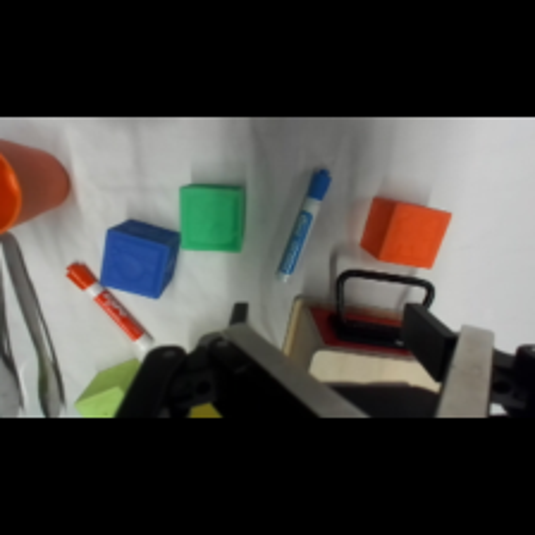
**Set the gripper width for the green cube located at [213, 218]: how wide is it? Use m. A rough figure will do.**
Around 0.05 m

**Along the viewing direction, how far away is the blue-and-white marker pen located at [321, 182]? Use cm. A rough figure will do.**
Around 28 cm

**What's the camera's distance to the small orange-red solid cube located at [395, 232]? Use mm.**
Around 264 mm

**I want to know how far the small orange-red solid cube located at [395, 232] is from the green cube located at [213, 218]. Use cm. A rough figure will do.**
Around 16 cm

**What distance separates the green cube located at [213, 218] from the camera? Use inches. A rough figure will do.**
Around 10 in

